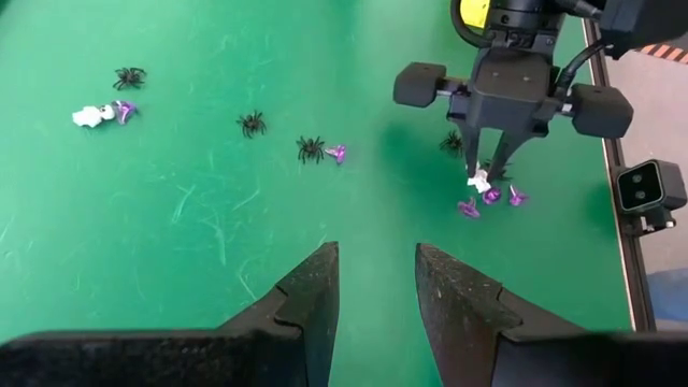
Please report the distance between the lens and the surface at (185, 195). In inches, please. 13.1in
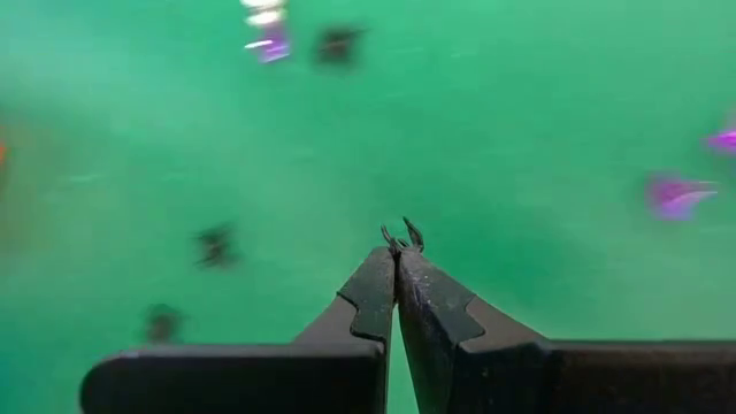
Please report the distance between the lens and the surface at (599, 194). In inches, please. 6.8in
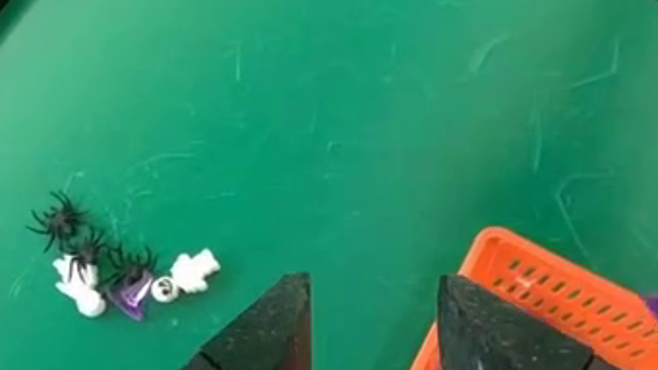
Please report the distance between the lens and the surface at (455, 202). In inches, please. 13.1in
